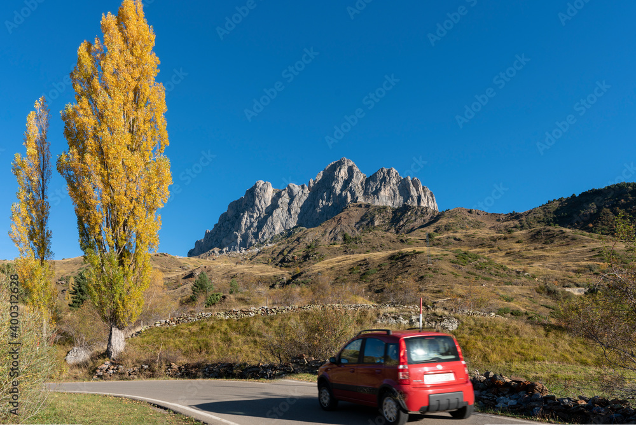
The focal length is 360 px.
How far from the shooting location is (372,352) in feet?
22.7

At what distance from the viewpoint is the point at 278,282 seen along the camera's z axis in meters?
58.2

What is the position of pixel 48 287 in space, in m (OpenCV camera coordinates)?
(-14.70, 4.07, 19.38)

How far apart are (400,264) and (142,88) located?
44327 millimetres

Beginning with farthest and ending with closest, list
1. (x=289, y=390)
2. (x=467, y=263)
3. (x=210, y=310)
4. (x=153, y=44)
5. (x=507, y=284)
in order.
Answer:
(x=467, y=263), (x=507, y=284), (x=210, y=310), (x=153, y=44), (x=289, y=390)

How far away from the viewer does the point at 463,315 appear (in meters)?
24.3

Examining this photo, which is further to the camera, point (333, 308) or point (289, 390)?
point (333, 308)

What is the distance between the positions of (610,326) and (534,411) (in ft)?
8.41

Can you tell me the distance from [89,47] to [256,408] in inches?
764

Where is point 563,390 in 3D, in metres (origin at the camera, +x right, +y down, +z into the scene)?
(6.85, 4.97, 9.92)

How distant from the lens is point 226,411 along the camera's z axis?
27.3 ft

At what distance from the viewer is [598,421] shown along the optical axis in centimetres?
620

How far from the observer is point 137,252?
17.3 m

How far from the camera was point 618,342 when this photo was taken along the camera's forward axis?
24.5 feet

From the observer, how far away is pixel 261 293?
138ft

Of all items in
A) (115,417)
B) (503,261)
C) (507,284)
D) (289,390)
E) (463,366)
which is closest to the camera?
(463,366)

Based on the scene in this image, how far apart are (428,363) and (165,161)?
16.3m

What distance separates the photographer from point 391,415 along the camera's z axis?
610 cm

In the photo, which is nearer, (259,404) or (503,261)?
(259,404)

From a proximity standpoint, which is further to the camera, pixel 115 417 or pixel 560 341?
pixel 560 341

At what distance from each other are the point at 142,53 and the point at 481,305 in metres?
30.7

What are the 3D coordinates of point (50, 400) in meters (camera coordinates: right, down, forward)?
(-4.97, 3.49, 6.61)

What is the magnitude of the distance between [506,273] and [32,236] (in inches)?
2039
